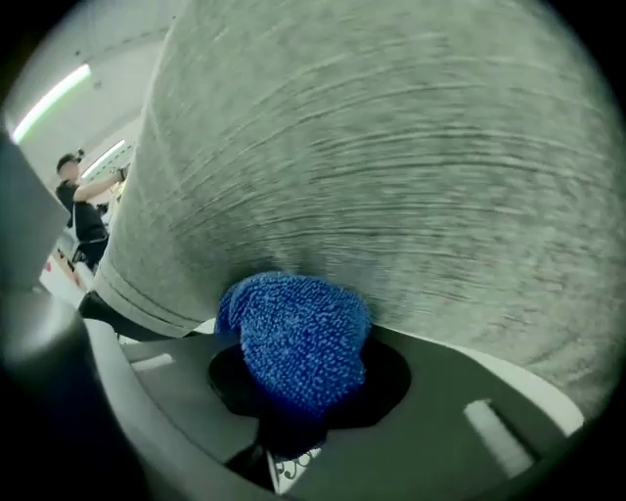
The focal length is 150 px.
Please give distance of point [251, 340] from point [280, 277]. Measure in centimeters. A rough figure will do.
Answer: Approximately 4 cm.
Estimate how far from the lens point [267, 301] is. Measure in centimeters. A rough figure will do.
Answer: Approximately 8 cm.
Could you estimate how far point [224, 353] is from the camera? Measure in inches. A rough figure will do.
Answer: Approximately 2 in.
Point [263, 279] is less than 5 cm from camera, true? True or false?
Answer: False.
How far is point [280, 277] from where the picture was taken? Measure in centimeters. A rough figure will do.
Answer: Approximately 8 cm.
